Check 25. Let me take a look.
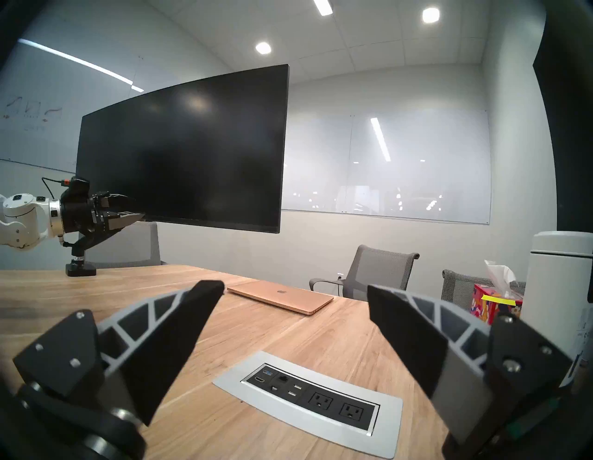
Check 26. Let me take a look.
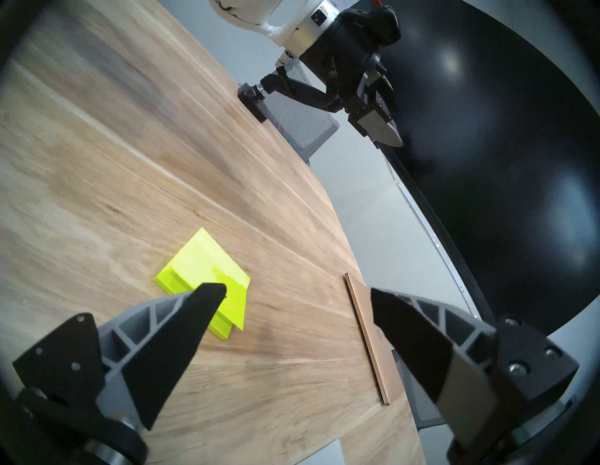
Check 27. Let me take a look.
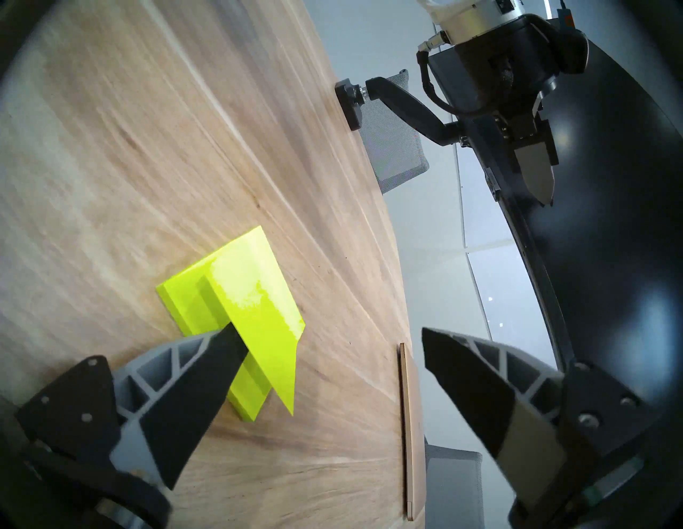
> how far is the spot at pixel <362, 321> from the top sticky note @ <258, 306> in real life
Roughly 0.22m.
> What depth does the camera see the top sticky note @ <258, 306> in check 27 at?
The depth is 0.13m.
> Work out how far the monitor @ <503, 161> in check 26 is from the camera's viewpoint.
I'd estimate 0.27m.
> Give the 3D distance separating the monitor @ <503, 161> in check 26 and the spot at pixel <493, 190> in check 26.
Estimated: 0.05m.
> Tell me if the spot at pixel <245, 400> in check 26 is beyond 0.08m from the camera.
Yes
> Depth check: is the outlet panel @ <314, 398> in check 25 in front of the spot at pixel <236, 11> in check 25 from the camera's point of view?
Yes
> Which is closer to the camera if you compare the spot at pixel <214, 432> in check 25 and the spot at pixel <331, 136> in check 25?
It's the spot at pixel <214, 432> in check 25.
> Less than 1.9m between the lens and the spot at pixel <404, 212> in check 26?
No
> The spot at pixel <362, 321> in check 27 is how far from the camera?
0.33m or so.
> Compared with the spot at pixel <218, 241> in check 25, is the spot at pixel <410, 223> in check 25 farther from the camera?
No
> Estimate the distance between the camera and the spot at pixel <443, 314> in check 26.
Around 0.07m.
